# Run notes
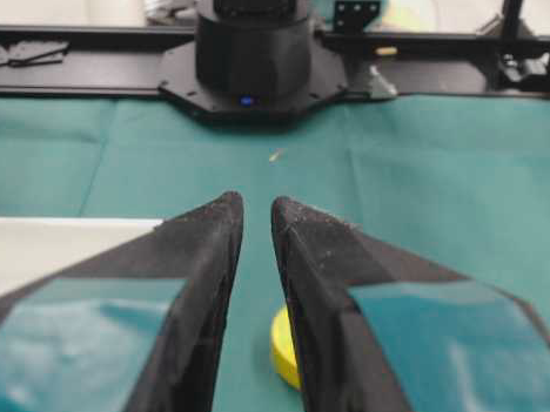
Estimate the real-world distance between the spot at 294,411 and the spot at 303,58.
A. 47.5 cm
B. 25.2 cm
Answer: A
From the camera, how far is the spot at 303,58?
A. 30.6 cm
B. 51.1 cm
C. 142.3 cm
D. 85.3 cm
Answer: D
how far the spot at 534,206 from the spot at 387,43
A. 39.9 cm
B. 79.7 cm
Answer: A
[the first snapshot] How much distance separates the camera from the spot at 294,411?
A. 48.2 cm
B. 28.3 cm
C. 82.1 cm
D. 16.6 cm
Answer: A
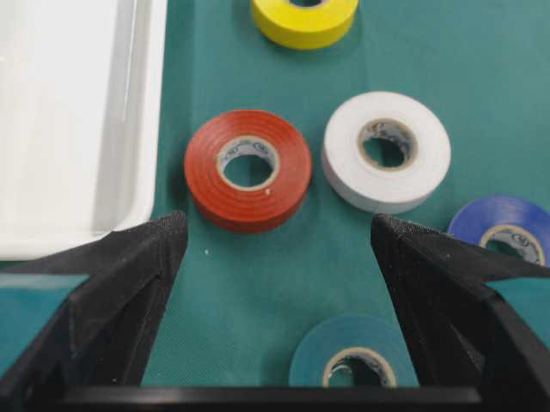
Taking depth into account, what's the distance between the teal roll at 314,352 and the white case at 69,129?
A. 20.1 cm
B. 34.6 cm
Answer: A
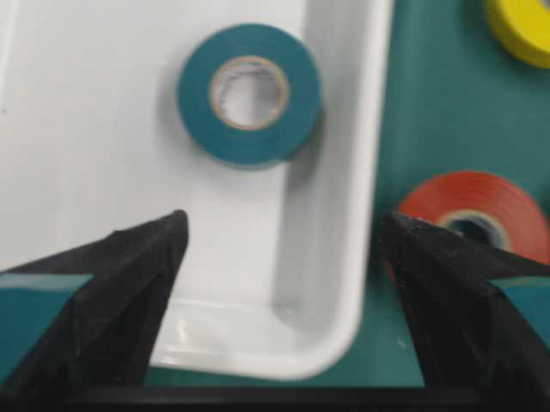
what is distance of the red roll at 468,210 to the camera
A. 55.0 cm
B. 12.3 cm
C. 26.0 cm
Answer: C
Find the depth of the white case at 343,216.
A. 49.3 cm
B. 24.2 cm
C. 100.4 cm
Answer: B
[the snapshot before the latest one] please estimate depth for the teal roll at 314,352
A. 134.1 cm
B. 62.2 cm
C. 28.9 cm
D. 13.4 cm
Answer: C
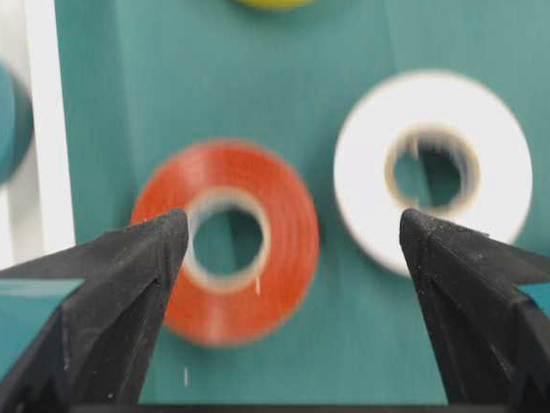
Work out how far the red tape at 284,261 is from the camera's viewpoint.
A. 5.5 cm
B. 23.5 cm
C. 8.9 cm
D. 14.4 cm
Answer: B
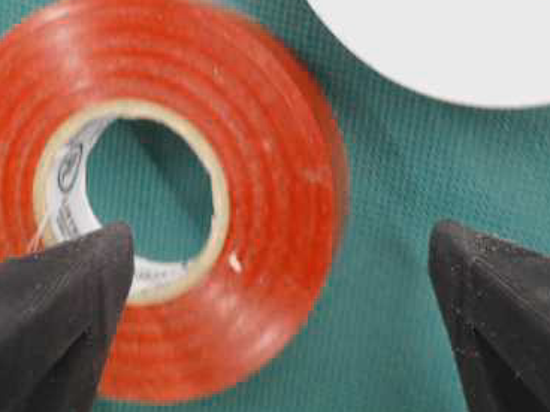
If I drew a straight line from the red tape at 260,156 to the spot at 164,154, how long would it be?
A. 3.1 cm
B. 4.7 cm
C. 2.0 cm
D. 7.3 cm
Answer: A
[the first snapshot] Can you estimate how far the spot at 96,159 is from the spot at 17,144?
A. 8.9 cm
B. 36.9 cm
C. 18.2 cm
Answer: A
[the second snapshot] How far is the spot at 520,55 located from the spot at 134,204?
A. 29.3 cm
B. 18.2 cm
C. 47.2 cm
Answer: A
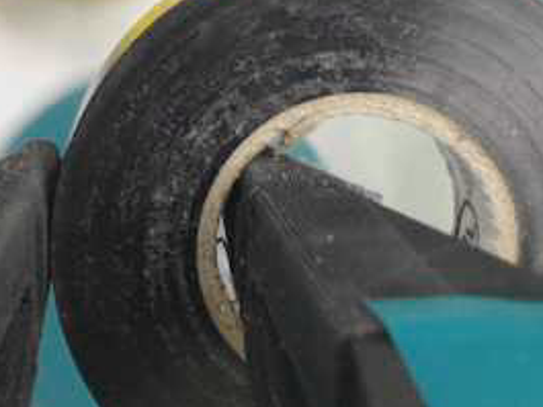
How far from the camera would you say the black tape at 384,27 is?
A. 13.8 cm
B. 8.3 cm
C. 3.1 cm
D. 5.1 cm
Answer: A
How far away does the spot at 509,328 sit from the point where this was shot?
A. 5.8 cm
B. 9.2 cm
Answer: B
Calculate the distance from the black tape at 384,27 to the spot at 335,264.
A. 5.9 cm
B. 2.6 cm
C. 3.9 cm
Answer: C
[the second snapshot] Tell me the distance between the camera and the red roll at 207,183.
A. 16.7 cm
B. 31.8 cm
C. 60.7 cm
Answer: B
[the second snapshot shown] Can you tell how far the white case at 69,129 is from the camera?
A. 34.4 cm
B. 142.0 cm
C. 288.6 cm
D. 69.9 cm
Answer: A
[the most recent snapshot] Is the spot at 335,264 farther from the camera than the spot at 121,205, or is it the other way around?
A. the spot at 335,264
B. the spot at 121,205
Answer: B
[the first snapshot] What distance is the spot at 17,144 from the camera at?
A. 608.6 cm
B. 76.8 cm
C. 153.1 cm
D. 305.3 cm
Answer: B
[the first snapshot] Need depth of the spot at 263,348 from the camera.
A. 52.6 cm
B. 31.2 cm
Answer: A
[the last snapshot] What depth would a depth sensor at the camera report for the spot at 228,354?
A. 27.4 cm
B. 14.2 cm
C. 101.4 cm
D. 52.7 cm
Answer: B
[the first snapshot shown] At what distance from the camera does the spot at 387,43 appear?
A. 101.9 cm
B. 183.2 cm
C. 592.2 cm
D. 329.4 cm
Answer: A
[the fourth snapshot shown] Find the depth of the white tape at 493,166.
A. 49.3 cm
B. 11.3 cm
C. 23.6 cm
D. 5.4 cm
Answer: C
